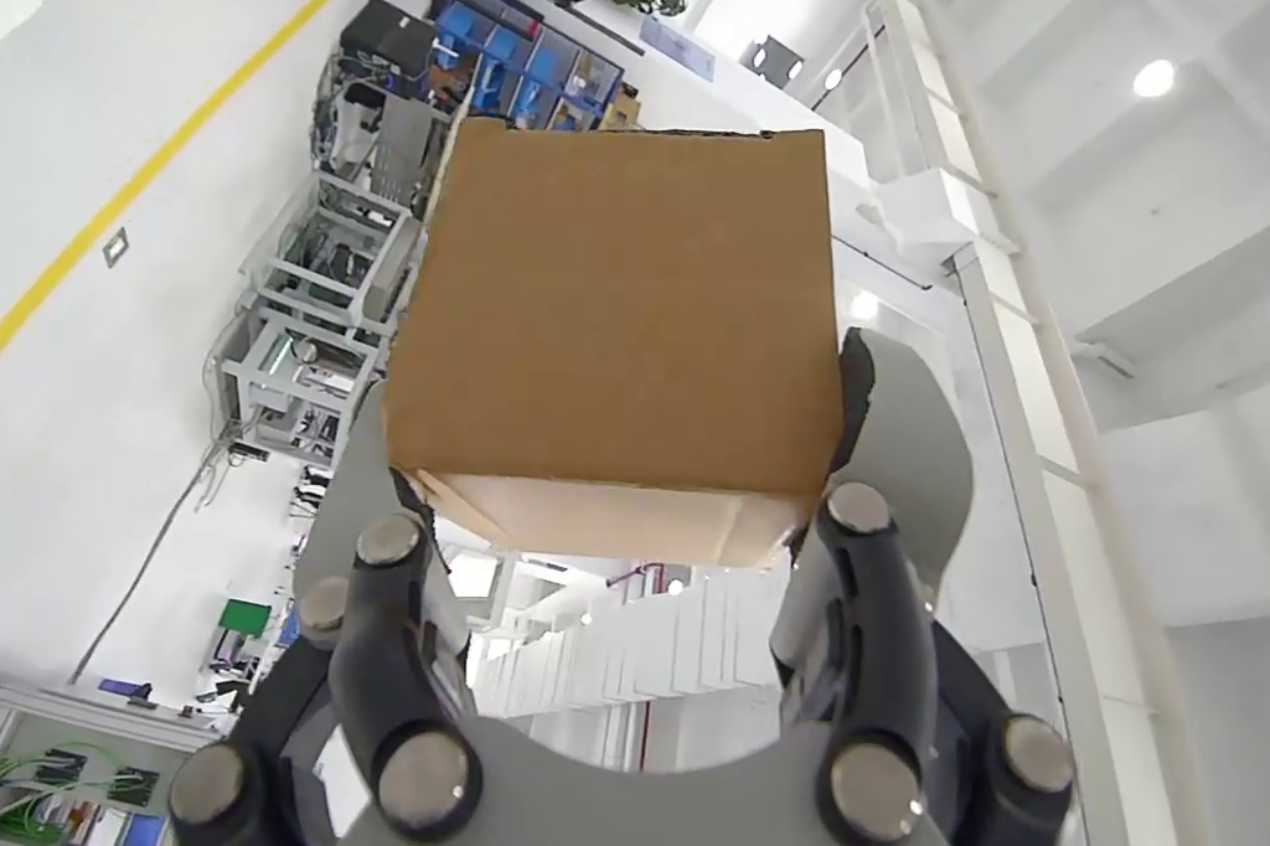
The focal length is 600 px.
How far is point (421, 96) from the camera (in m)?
3.557
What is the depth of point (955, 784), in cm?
7.1
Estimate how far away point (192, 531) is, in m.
4.082
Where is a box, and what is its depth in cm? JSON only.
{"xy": [617, 371], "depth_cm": 10.5}
